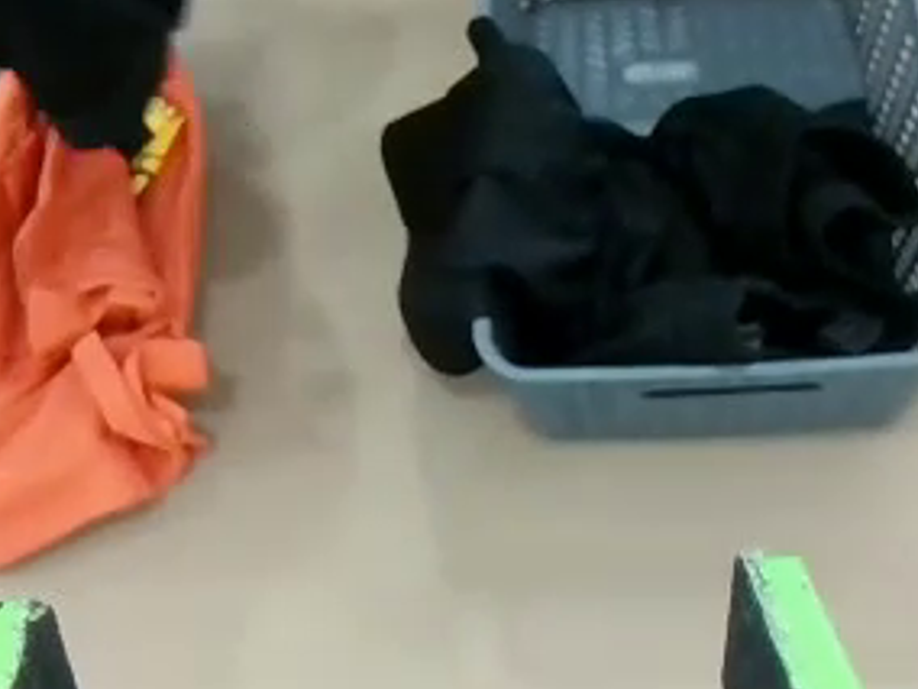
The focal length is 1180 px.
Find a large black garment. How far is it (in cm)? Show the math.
Position in the image: (728, 237)
Edge pixels: (397, 199), (914, 181)
Span in the image = sqrt((914 - 397)^2 + (199 - 181)^2) = 517 px
Actual span ≈ 25.2 cm
Distance from the camera = focal length * actual span / span in the image = 1180 * 25.2 / 517 = 57.5 cm
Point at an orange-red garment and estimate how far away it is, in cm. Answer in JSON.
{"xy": [53, 312], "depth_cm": 61.9}
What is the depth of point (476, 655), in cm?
57.5
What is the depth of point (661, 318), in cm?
48.7
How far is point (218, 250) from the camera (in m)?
0.687
